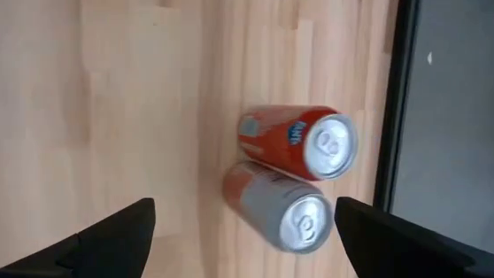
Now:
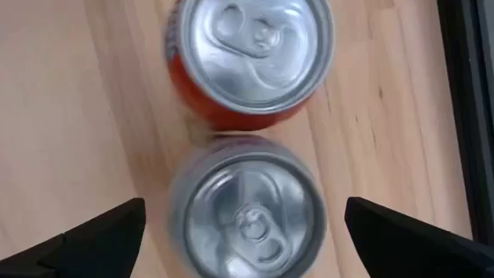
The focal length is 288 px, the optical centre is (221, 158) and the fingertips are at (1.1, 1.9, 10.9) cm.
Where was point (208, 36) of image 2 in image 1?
[317, 147]
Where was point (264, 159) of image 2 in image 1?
[315, 196]
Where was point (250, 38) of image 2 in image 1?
[330, 149]
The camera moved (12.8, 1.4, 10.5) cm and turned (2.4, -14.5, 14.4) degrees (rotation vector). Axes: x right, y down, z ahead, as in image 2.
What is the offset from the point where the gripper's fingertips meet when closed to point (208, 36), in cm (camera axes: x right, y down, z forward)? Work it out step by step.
Match in image 1: (317, 147)
Lens distortion: small
With the camera's turn undone = (317, 147) rotated by (-2.4, 14.5, -14.4) degrees = (401, 122)
Shift in x = 401 - 208 = 193 px
Pixels from centre = 401 - 221 = 180 px
Depth = (focal length · move right - pixels from centre · move ahead) / shift = (288 · 12.8 - 180 · 10.5) / 193 = (3686.4 - 1890) / 193 = 1796.4 / 193 = 9.3 cm
Right of the camera = (x - centre x) · depth / focal length = (208 - 221) · 9.3 / 288 = -0.4 cm
Down from the camera = (y - centre y) · depth / focal length = (36 - 158) · 9.3 / 288 = -3.9 cm
Offset = (right, down, depth) - fingertips = (-0.4, -3.9, 9.3) - (1.1, 1.9, 10.9) = (-1.5, -5.8, -1.6) cm
Between the fingers? no
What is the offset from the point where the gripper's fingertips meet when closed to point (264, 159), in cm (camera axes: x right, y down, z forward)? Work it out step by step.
Match in image 1: (315, 196)
Lens distortion: small
With the camera's turn undone = (315, 196) rotated by (-2.4, 14.5, -14.4) degrees = (415, 176)
Shift in x = 415 - 264 = 151 px
Pixels from centre = 415 - 221 = 194 px
Depth = (focal length · move right - pixels from centre · move ahead) / shift = (288 · 12.8 - 194 · 10.5) / 151 = (3686.4 - 2037) / 151 = 1649.4 / 151 = 10.9 cm
Right of the camera = (x - centre x) · depth / focal length = (264 - 221) · 10.9 / 288 = 1.6 cm
Down from the camera = (y - centre y) · depth / focal length = (159 - 158) · 10.9 / 288 = 0.0 cm
Offset = (right, down, depth) - fingertips = (1.6, 0.0, 10.9) - (1.1, 1.9, 10.9) = (0.5, -1.9, 0.0) cm
Between the fingers? maybe
